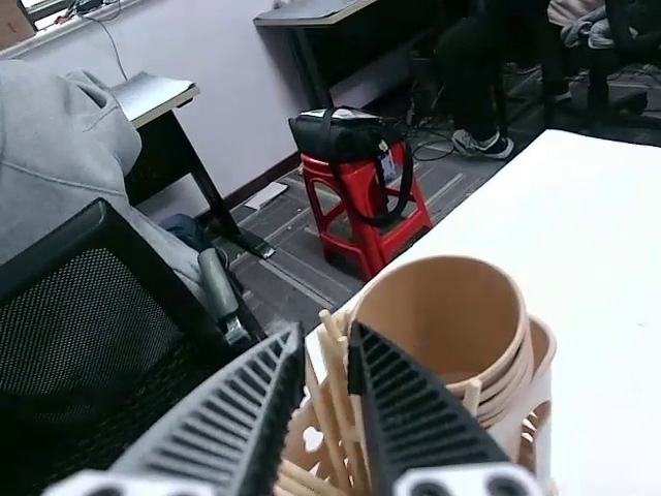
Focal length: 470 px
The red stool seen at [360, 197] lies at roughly 143.7cm from the camera.
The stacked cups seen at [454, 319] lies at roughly 23.3cm from the camera.
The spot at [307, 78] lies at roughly 216.3cm from the camera.
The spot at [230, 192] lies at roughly 232.6cm from the camera.
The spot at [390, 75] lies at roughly 243.9cm from the camera.
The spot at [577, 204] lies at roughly 48.7cm from the camera.
